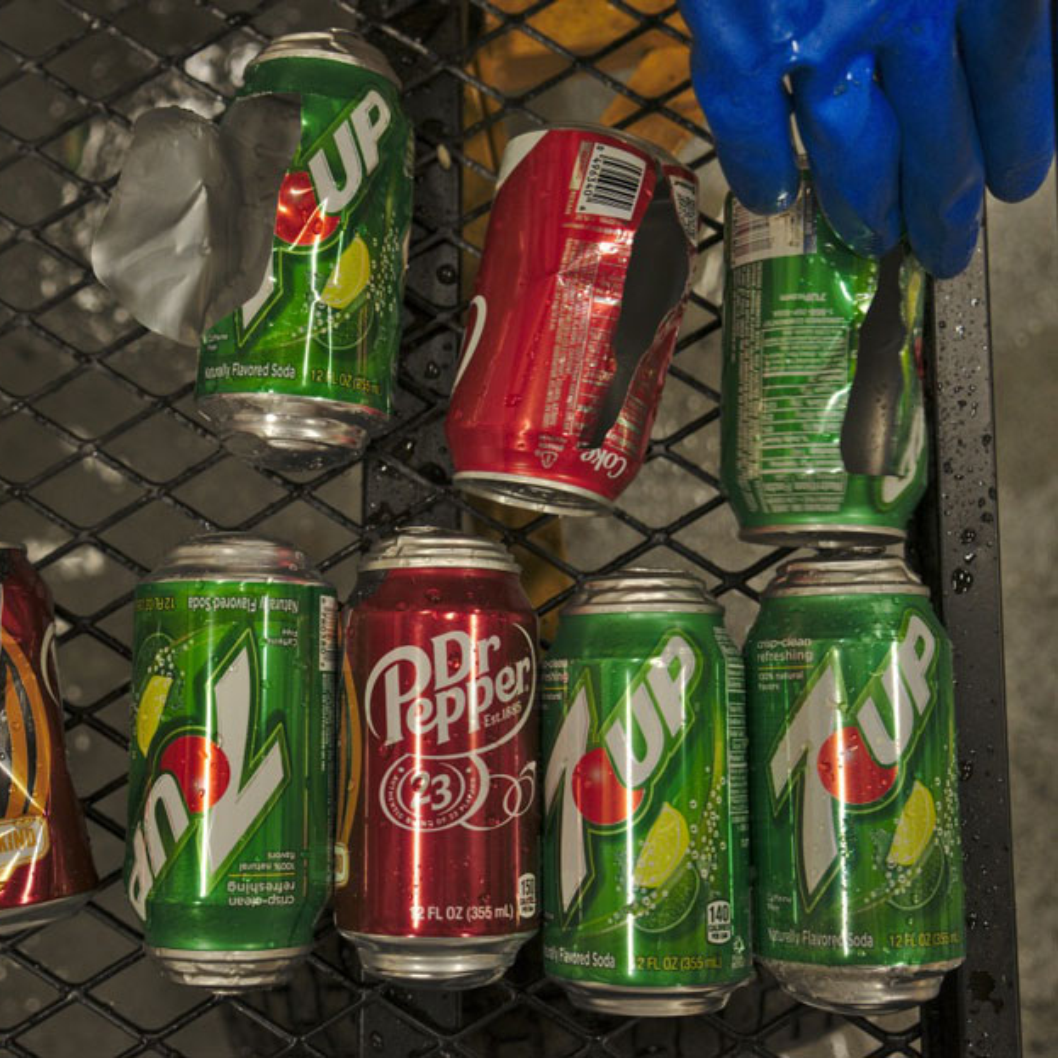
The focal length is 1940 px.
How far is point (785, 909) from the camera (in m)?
0.520
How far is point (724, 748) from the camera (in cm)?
52.2
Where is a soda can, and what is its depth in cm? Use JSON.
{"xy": [853, 787], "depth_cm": 51.4}
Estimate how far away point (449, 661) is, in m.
0.517
